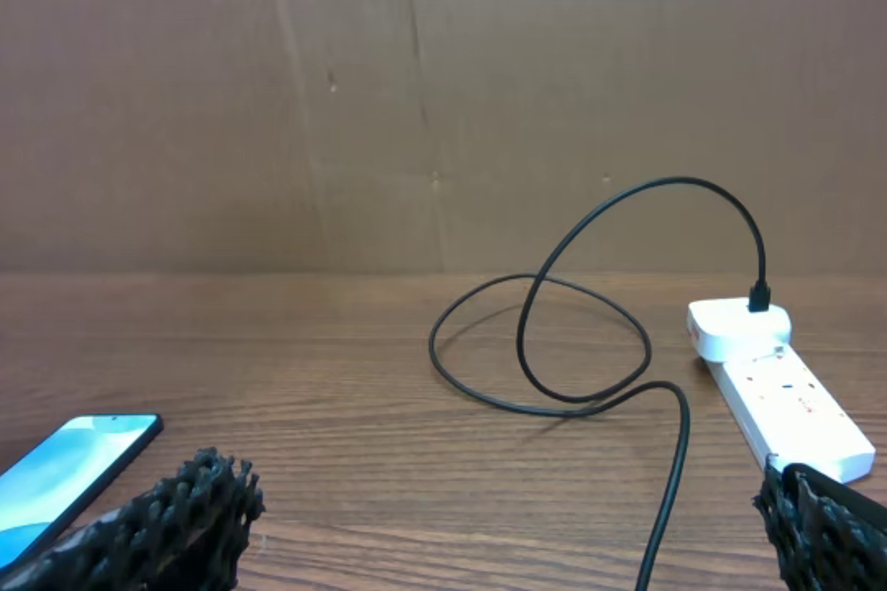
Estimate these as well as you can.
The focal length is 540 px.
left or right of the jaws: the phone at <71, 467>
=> In this image, the phone at <71, 467> sits on the gripper's left.
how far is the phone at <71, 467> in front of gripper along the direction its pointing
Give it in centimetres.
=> Looking down the gripper's axis, the fingertips are behind the phone at <71, 467> by 20.4 centimetres.
